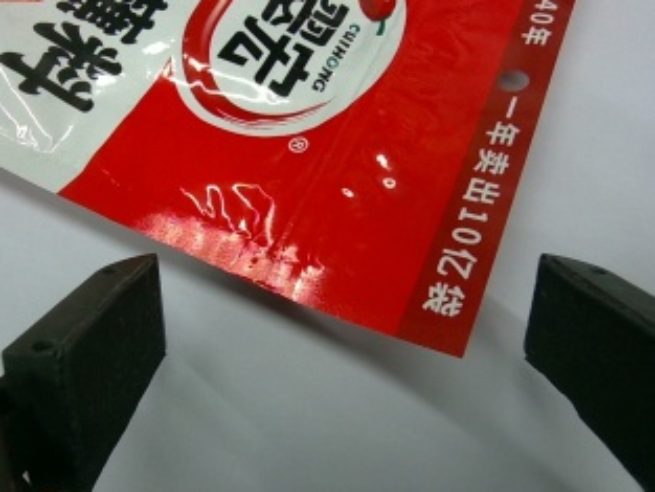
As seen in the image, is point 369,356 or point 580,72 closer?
point 369,356

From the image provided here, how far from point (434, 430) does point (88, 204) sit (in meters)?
0.098

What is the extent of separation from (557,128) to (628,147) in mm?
20

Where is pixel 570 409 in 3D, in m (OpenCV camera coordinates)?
(0.055, 0.037, 0.105)

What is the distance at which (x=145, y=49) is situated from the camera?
131mm

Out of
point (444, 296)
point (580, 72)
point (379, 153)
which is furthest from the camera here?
point (580, 72)

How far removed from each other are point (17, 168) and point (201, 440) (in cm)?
8.3

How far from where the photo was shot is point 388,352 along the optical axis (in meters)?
0.108

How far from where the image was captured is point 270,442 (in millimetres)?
99

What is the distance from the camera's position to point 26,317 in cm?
10.7

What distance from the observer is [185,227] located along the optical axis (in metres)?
0.108

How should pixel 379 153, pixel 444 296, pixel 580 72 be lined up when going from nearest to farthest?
pixel 444 296
pixel 379 153
pixel 580 72

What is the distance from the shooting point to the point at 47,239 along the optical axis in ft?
0.374

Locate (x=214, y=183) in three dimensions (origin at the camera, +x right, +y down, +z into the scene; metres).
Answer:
(-0.029, -0.016, 0.114)

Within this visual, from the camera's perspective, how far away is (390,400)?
10.4 cm

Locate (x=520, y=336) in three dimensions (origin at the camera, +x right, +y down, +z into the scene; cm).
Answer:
(4.6, 2.2, 11.1)

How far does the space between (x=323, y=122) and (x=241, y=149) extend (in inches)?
0.91

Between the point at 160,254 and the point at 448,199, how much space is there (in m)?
0.073

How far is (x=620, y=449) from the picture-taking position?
0.072 metres

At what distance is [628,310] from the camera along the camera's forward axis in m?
0.070

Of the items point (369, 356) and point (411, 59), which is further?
point (411, 59)

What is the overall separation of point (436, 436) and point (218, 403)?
0.161ft

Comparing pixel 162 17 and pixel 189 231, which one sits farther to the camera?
pixel 162 17
